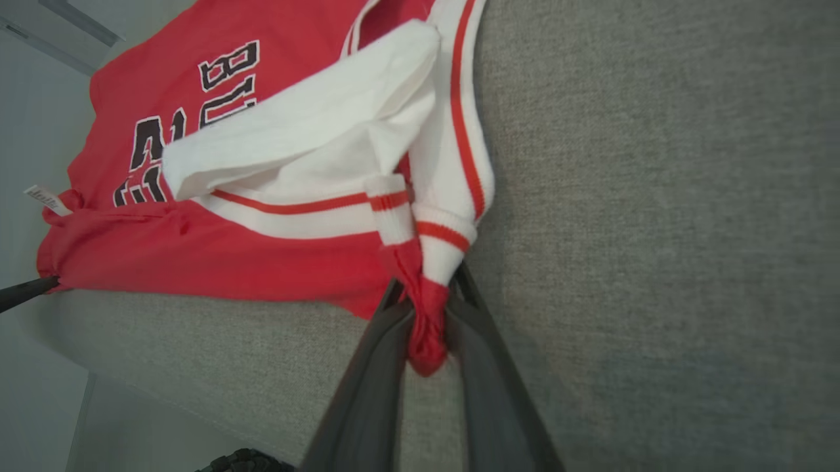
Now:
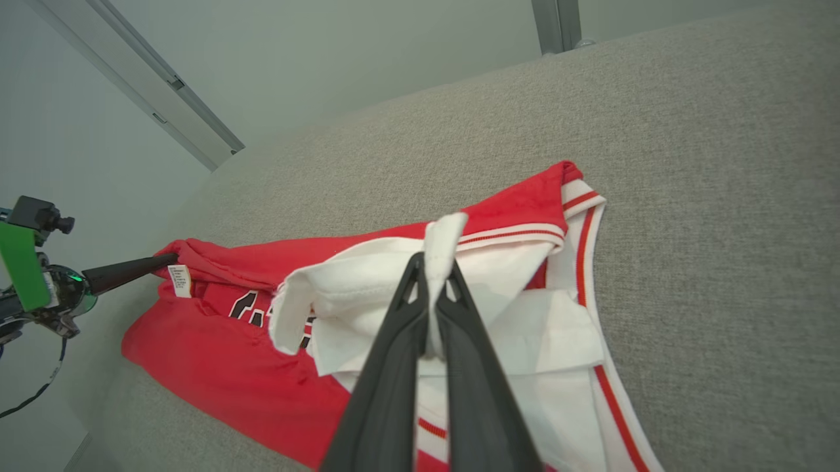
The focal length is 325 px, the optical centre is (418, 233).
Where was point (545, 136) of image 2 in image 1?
out of view
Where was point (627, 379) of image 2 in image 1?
[488, 110]
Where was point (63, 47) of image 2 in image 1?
out of view
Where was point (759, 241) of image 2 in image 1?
out of view
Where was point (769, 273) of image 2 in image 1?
out of view
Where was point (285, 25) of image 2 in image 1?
out of view
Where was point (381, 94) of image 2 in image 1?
out of view
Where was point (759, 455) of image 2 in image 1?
[617, 141]
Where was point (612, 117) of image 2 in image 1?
out of view
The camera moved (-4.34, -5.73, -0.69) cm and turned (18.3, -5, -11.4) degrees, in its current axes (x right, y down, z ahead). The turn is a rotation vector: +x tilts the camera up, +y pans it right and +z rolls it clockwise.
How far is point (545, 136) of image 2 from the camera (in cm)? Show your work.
Match in image 1: out of view, so can't triangulate
Estimated depth ~ 23.1 cm
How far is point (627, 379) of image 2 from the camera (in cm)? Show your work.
Match in image 1: (488, 110)
Lens distortion: small
Without the rotation = (488, 110) rotated by (-18.3, 5, 11.4) degrees = (526, 235)
Parallax in y = 235 - 379 = -144 px
Pixels from centre = 235 - 233 = 2 px
Depth = (focal length * move down - pixels from centre * move ahead) / parallax = (325 * (-5.73) - 2 * (-0.69)) / (-144) = (-1862.25 - (-1.38)) / (-144) = -1860.87 / (-144) = 12.9 cm
